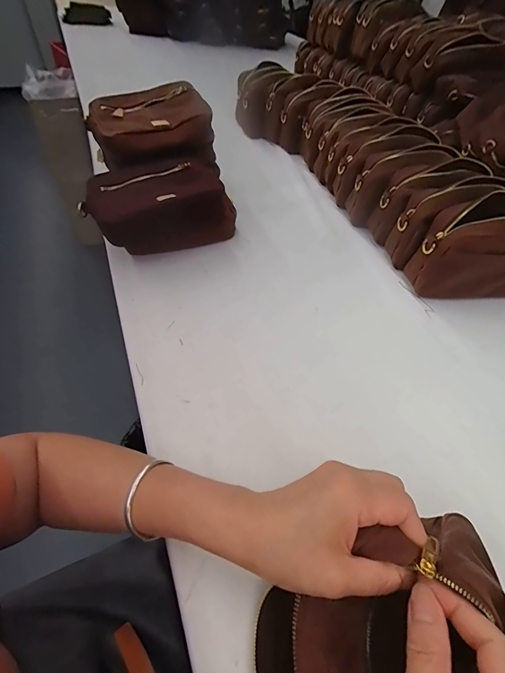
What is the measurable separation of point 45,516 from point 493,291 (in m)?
0.631

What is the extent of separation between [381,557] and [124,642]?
309 mm

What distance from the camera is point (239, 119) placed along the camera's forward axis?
0.972 m

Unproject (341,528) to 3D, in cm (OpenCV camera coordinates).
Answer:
(5.4, 11.5, 20.2)

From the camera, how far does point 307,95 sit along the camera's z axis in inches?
30.79

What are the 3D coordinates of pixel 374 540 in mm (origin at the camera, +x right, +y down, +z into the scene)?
(78, 130, 214)

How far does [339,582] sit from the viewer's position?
19.9 centimetres

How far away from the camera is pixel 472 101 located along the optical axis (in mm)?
758

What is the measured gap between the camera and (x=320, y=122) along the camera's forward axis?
715 millimetres

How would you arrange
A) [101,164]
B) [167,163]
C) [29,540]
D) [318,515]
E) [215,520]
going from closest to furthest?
[318,515]
[215,520]
[29,540]
[167,163]
[101,164]

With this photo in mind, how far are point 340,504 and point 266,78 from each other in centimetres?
98.5

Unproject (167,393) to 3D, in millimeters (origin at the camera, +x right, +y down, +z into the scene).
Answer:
(-97, 65, 384)

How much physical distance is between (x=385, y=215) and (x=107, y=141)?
458mm

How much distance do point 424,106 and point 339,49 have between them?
1.550 feet

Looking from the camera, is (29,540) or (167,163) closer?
(29,540)

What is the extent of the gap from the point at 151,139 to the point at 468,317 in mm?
571

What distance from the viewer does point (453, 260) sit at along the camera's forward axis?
1.518ft

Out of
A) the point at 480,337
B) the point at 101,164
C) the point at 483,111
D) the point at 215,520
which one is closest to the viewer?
the point at 215,520

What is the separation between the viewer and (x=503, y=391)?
0.447m

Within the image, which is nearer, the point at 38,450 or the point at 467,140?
the point at 38,450

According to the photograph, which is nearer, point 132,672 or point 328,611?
point 328,611

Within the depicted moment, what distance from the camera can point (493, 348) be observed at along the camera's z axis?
472 millimetres

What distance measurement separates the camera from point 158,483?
259 millimetres
